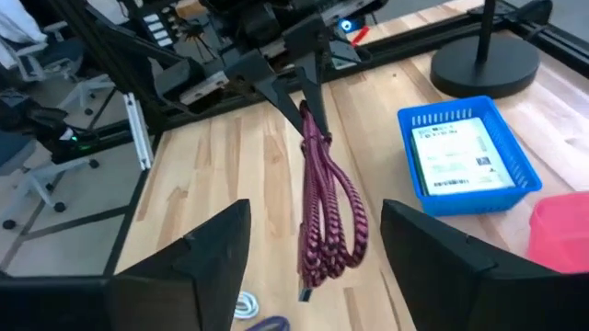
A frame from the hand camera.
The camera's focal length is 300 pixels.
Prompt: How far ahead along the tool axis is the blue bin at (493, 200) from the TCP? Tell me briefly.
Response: Around 18.0 cm forward.

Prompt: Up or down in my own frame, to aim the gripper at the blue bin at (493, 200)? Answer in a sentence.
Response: In gripper coordinates, the vertical direction toward the blue bin at (493, 200) is down.

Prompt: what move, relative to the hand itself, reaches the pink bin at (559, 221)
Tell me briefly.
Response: Looks like 23.7 cm right, 9.1 cm down and 14.5 cm forward.

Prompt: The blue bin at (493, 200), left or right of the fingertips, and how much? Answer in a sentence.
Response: I'd say 19.7 cm right.

